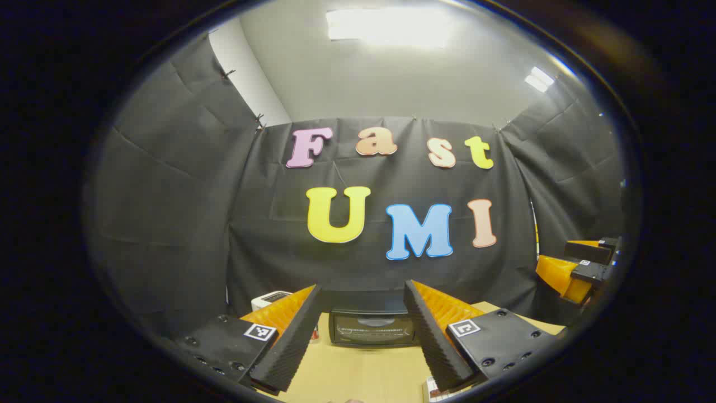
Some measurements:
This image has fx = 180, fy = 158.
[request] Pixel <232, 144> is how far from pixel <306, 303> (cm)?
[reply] 129.7cm
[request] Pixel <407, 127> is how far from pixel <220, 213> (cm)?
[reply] 135.9cm
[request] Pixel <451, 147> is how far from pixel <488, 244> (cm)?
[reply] 75.6cm
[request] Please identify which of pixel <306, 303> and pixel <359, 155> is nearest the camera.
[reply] pixel <306, 303>
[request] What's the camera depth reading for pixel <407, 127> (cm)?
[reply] 112.9cm
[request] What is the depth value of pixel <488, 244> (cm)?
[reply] 83.1cm
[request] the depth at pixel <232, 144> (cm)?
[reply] 93.4cm
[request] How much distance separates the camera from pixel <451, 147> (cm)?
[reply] 105.2cm
